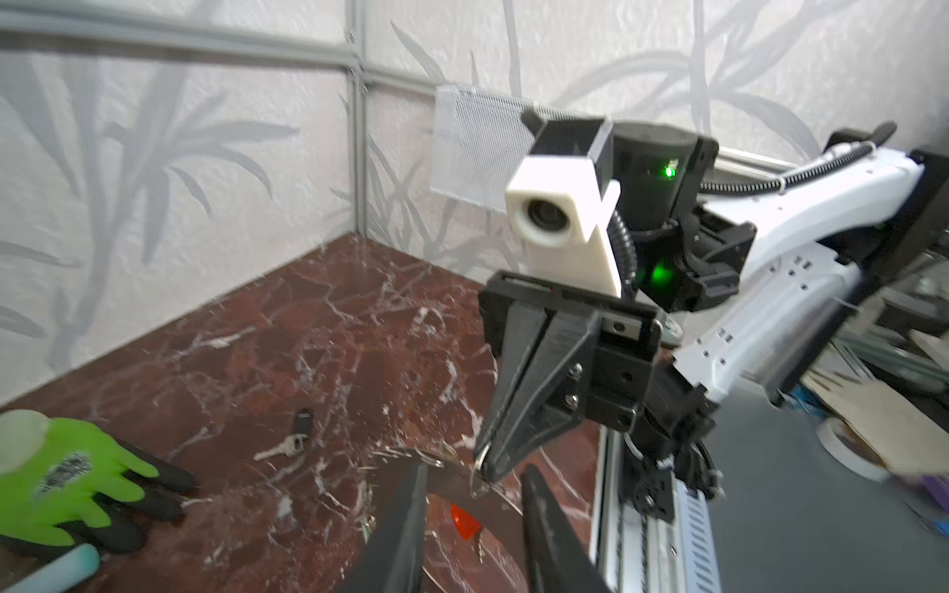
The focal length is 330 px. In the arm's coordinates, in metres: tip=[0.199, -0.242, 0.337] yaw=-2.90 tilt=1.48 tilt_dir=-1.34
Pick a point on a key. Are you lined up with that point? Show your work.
Key: pixel (291, 447)
Where the gripper would land if lowered straight down: below the picture
Offset right in the picture ~ -0.178 m
Offset up in the picture ~ 0.213 m
Picture right, in the arm's axes = (cos(yaw), sin(yaw)) = (cos(-2.90), sin(-2.90)) = (-0.971, -0.239)
Picture up, in the arm's axes = (-sin(yaw), cos(yaw)) = (0.239, -0.971)
Move = offset right * picture right + offset up * picture up = -0.178 * (-0.971, -0.239) + 0.213 * (0.239, -0.971) = (0.224, -0.164) m
Goal = tip + move = (0.199, -0.242) + (0.224, -0.164) = (0.423, -0.406) m
Length of the move = sqrt(0.224**2 + (-0.164)**2) = 0.278 m
Lined up (within 0.02 m)? 0.278 >= 0.02, so no
